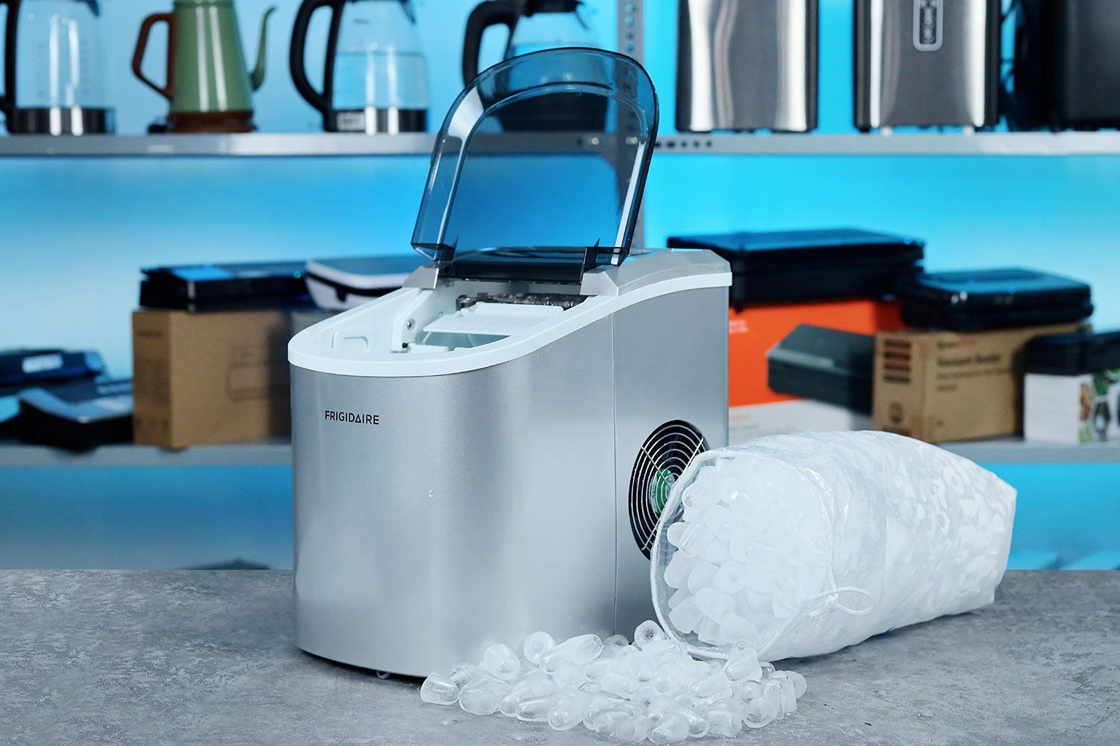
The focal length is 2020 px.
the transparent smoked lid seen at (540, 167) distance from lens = 2.025 meters
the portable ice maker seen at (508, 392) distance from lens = 1.732 meters
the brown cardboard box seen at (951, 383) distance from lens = 2.955 meters
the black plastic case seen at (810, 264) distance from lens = 2.980 meters
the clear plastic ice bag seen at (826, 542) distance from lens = 1.709 meters
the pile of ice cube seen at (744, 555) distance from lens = 1.731 meters
